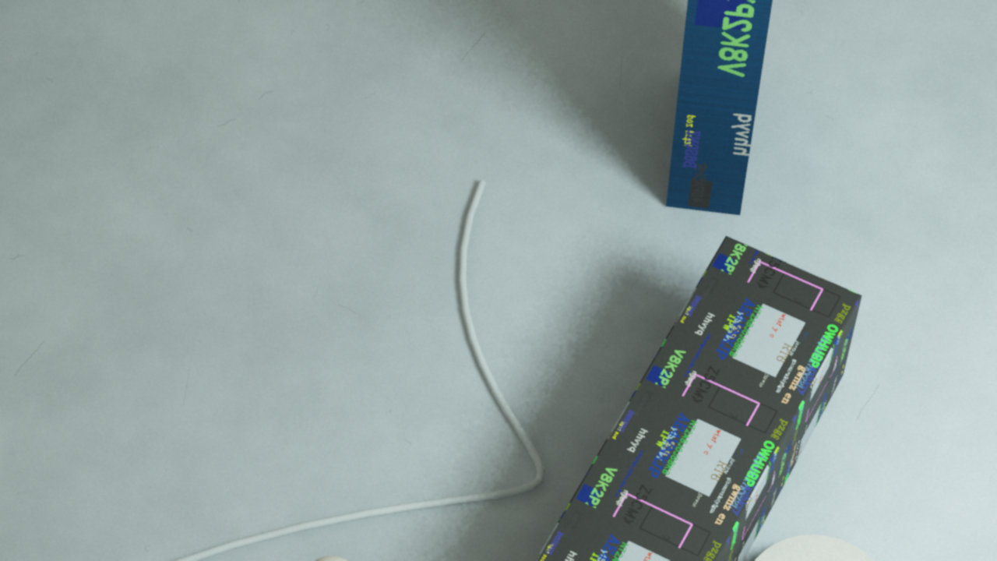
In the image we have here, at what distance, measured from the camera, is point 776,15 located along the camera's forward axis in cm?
125.5

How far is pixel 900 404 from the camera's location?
113.6cm

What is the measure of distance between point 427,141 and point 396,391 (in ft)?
0.46

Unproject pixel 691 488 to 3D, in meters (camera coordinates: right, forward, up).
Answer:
(0.079, 1.035, -0.085)

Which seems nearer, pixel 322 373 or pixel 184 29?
pixel 322 373

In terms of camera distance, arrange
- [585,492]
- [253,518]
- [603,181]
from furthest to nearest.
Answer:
[603,181] > [253,518] > [585,492]

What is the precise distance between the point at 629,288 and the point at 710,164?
6.8cm

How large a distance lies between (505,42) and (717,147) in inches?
5.87

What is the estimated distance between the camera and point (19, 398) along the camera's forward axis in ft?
3.73

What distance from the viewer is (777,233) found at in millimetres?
1186

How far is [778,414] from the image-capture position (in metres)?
1.05

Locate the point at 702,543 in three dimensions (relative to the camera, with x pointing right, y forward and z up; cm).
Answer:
(8.2, 102.2, -10.6)

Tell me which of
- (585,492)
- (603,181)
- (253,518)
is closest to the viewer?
(585,492)

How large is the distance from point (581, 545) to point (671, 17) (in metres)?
0.34

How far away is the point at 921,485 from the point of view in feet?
3.66

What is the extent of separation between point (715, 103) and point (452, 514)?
0.706ft

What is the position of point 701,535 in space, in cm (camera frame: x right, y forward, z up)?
(8.2, 102.3, -10.3)

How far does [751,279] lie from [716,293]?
17mm

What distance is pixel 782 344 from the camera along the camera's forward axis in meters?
1.07

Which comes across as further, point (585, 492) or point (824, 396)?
point (824, 396)

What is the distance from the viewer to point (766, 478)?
1.05 m

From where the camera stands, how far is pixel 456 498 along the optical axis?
1.11 meters
